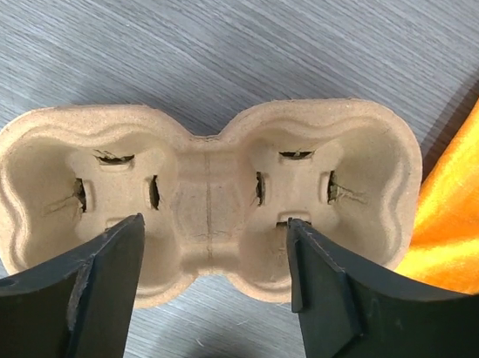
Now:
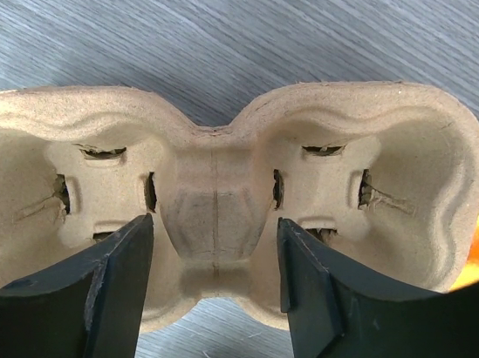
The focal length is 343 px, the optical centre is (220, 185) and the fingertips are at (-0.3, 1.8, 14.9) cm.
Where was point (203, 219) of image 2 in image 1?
[199, 207]
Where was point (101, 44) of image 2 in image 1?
[110, 70]
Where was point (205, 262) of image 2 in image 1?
[201, 245]
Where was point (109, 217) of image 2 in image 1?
[119, 214]
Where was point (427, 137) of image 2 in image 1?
[374, 141]
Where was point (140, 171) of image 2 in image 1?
[146, 174]
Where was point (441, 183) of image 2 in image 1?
[387, 177]
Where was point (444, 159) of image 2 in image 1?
[388, 158]
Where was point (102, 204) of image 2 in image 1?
[113, 203]
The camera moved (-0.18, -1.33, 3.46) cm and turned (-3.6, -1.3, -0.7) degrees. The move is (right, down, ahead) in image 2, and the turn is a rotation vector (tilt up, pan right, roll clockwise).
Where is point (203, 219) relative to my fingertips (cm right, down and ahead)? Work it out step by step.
Same point in image 1: (199, 207)
Lens distortion: small
Without the rotation = (199, 207) rotated by (3.6, 1.3, 0.7) degrees = (207, 185)
Disparity in y = 185 - 219 = -34 px
Pixels from centre = 185 - 185 = 0 px
Depth = (focal length * move down - pixels from centre * move ahead) / disparity = (343 * (-1.33) - 0 * 3.46) / (-34) = (-456.19 - 0) / (-34) = -456.19 / (-34) = 13.4 cm
Right of the camera = (x - centre x) * depth / focal length = (203 - 220) * 13.4 / 343 = -0.7 cm
Down from the camera = (y - centre y) * depth / focal length = (219 - 185) * 13.4 / 343 = 1.3 cm
Offset = (right, down, depth) - fingertips = (-0.7, 1.3, 13.4) - (-0.3, 1.8, 14.9) = (-0.4, -0.5, -1.5) cm
Would the fingertips close on that exact spot? maybe
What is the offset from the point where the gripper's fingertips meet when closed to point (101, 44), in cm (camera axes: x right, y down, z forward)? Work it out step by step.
Same point in image 1: (110, 70)
Lens distortion: small
Without the rotation = (110, 70) rotated by (3.6, 1.3, 0.7) degrees = (118, 45)
Disparity in x = 118 - 101 = 17 px
Pixels from centre = 118 - 220 = -102 px
Depth = (focal length * move right - pixels from centre * move ahead) / disparity = (343 * (-0.18) - (-102) * 3.46) / 17 = (-61.74 - (-352.92)) / 17 = 291.18 / 17 = 17.1 cm
Right of the camera = (x - centre x) * depth / focal length = (101 - 220) * 17.1 / 343 = -5.9 cm
Down from the camera = (y - centre y) * depth / focal length = (44 - 185) * 17.1 / 343 = -7.0 cm
Offset = (right, down, depth) - fingertips = (-5.9, -7.0, 17.1) - (-0.3, 1.8, 14.9) = (-5.6, -8.8, 2.2) cm
Would the fingertips close on that exact spot? no
